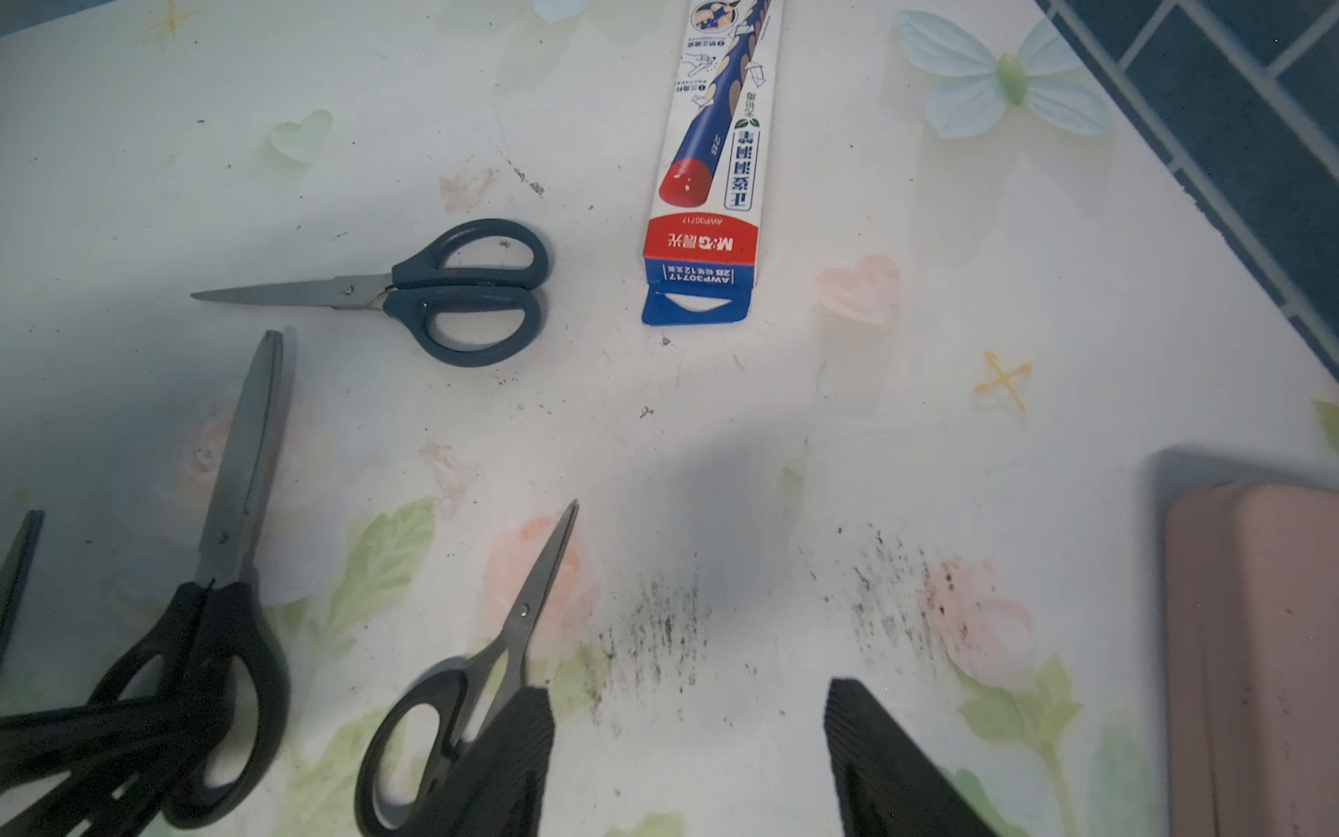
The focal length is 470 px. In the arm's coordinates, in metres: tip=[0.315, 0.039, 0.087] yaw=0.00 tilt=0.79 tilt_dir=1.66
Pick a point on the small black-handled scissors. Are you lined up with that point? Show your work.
Small black-handled scissors: at (500, 646)
Where the gripper would land, going straight down: (691, 654)
Offset right in the image: about -0.069 m
Offset up in the image: about 0.002 m
Image right, in the arm's axes = (cos(yaw), sin(yaw)) = (cos(0.00), sin(0.00)) = (1.000, 0.000)
Image up, in the arm's axes = (-sin(yaw), cos(yaw)) = (0.000, 1.000)
Move = offset right * image right + offset up * image up = -0.069 * (1.000, 0.000) + 0.002 * (0.000, 1.000) = (-0.069, 0.002) m
Target = tip + move = (0.315, 0.039) + (-0.069, 0.002) = (0.246, 0.041) m
Length of the move = sqrt((-0.069)^2 + 0.002^2) = 0.069 m
Lined up (within 0.02 m)? 0.069 >= 0.02, so no
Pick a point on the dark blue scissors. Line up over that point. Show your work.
Dark blue scissors: at (448, 291)
Where the gripper would land, going straight down: (691, 654)
Offset right in the image: about -0.108 m
Offset up in the image: about 0.138 m
Image right, in the arm's axes = (cos(yaw), sin(yaw)) = (cos(0.00), sin(0.00)) = (1.000, 0.000)
Image up, in the arm's axes = (-sin(yaw), cos(yaw)) = (0.000, 1.000)
Move = offset right * image right + offset up * image up = -0.108 * (1.000, 0.000) + 0.138 * (0.000, 1.000) = (-0.108, 0.138) m
Target = tip + move = (0.315, 0.039) + (-0.108, 0.138) = (0.207, 0.177) m
Length of the move = sqrt((-0.108)^2 + 0.138^2) = 0.175 m
Lined up already (within 0.02 m)? 0.175 >= 0.02, so no
